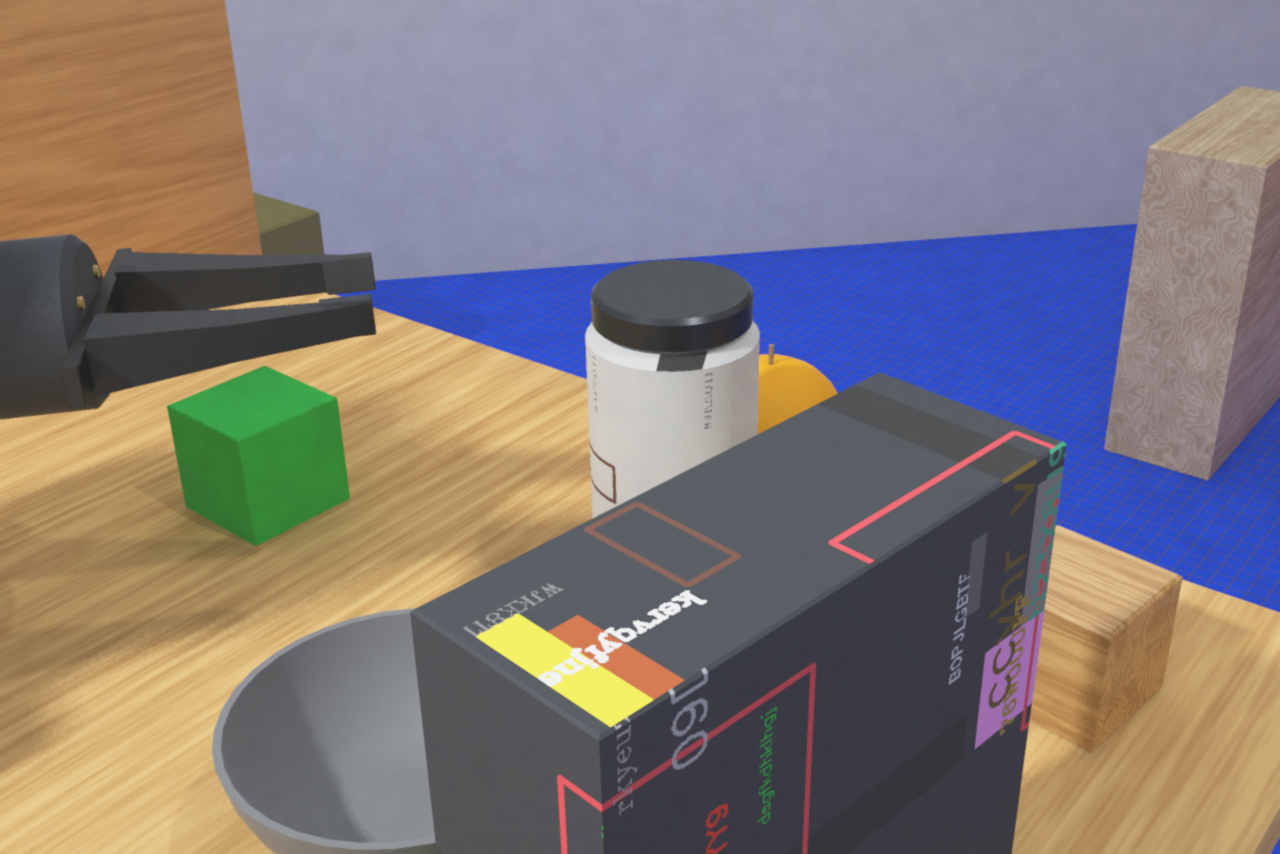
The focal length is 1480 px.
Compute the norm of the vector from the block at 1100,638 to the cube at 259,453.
15.1 inches
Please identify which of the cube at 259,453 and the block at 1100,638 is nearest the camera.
the block
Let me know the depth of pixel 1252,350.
96.3 inches
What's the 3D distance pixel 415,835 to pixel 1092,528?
77.6 inches
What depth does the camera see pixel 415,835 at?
20.9 inches
